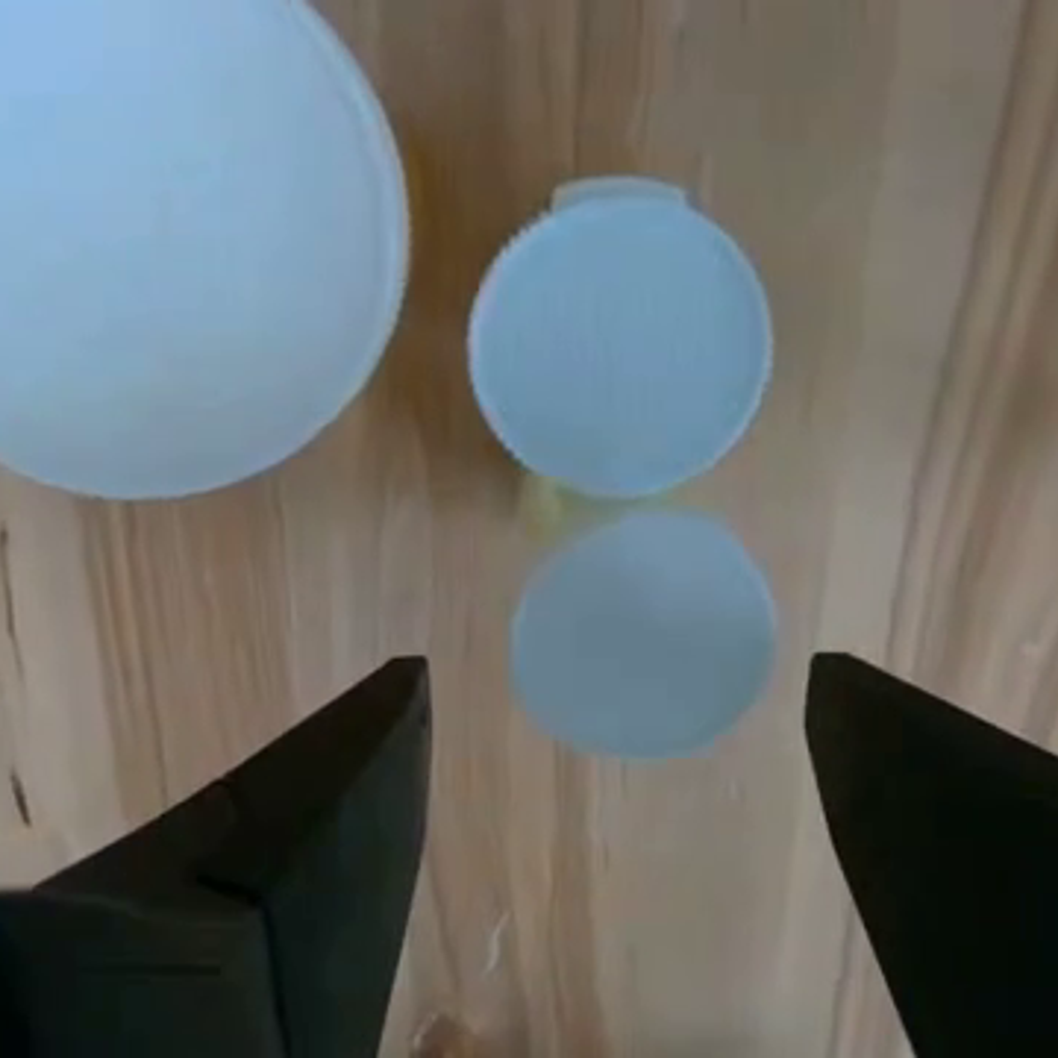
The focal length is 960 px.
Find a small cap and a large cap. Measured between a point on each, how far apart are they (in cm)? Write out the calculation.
Small cap: at (645, 630), depth ≈ 9.1 cm
Large cap: at (107, 236), depth ≈ 7.2 cm
Offset in the image plane ≈ 5.3 cm
Depth offset = 9.1 - 7.2 = 1.9 cm
Distance = √(offset in the image plane² + depth offset²) = √(5.3² + 1.9²) = 5.6 cm
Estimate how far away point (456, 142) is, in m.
0.133
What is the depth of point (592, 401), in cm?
8.5
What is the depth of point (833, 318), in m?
0.143
